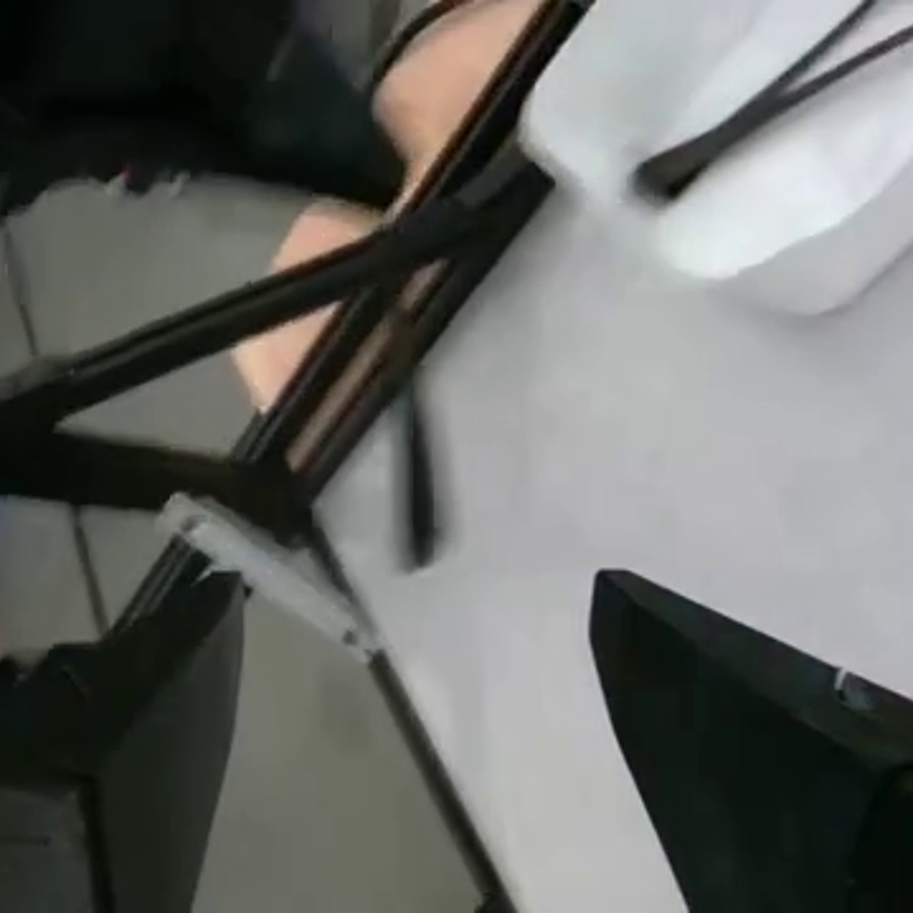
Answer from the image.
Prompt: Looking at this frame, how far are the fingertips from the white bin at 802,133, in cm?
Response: around 32.5cm

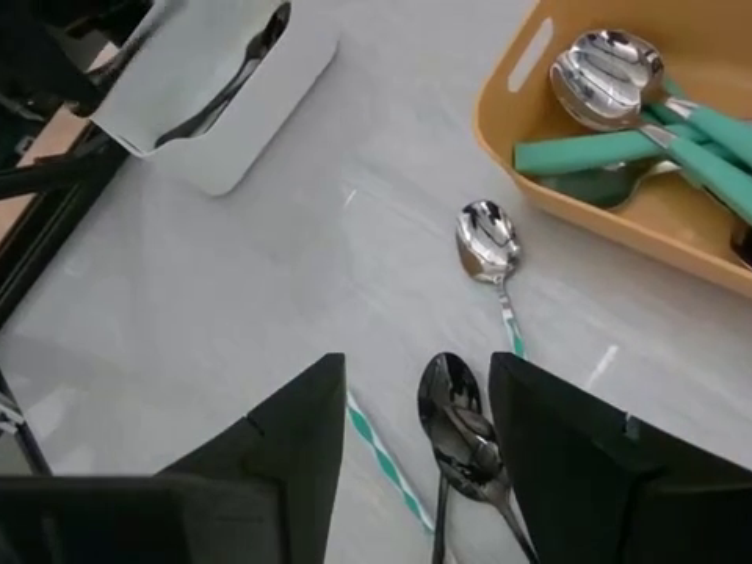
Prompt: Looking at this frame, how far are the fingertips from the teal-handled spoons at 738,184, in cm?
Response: around 22.2cm

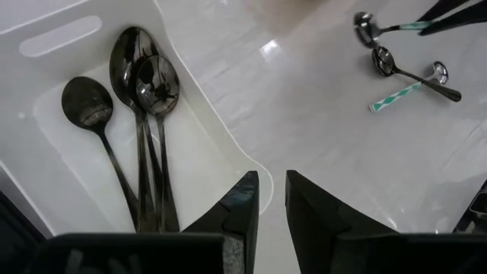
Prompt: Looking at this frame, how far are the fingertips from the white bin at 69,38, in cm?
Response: around 19.8cm

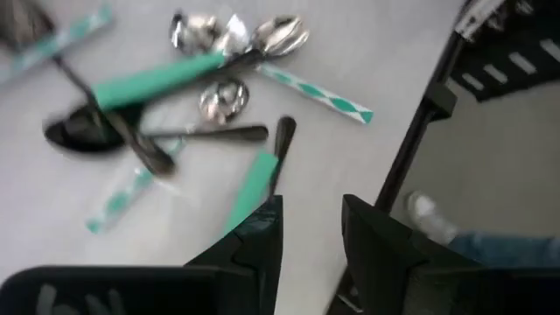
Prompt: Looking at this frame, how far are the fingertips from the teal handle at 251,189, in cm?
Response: around 14.6cm

